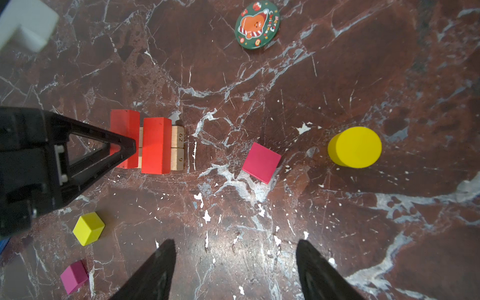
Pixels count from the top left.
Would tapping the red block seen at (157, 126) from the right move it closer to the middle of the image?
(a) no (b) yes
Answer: a
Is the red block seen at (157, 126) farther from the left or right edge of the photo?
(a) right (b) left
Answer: a
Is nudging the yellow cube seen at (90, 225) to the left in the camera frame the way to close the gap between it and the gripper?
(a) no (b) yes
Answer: a
